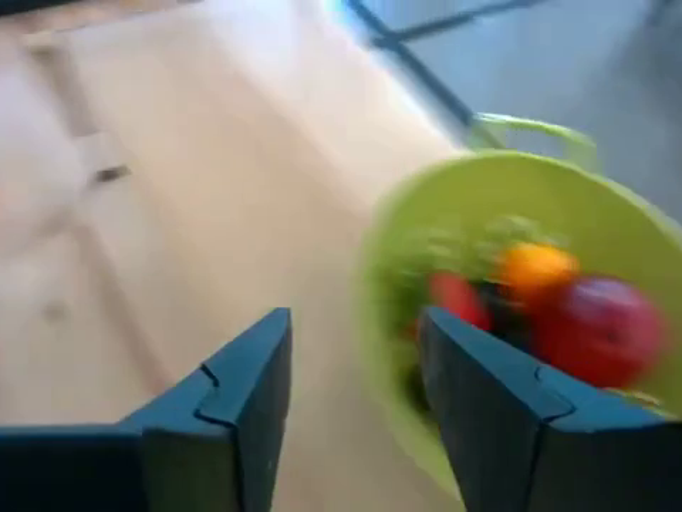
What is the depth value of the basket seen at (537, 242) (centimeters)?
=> Maybe 22.4 centimeters.
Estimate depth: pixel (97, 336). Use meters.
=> It's roughly 0.341 meters from the lens.
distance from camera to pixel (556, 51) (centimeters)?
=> Estimated at 217.6 centimeters.
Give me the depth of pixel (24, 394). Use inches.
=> 12.3 inches, roughly.
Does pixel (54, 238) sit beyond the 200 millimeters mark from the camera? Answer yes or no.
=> yes
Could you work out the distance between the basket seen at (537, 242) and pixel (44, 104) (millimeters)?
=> I get 462 millimeters.
